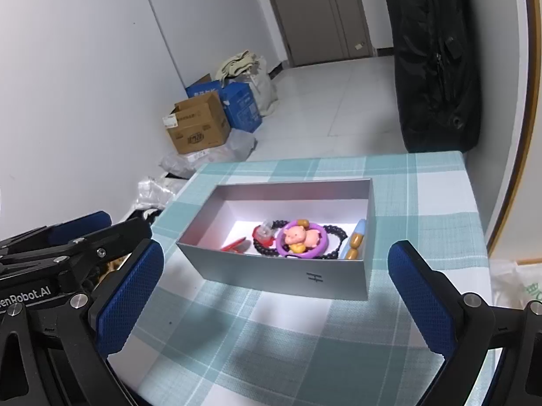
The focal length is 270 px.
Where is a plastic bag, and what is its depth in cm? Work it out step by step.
Position in the image: (240, 142)
Opposite edges: (170, 172), (254, 137)
Size in pixels = √((254 - 170)² + (172 - 137)²) = 91 px
True size ≈ 46.1 cm
Distance = focal length × true size / size in pixels = 270 × 46.1 / 91 = 136.8 cm
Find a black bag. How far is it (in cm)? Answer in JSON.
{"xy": [437, 75], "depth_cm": 38.2}
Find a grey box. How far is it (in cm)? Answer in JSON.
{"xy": [232, 206], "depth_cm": 33.1}
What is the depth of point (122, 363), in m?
0.191
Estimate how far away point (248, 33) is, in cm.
207.6
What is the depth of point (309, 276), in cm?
20.3
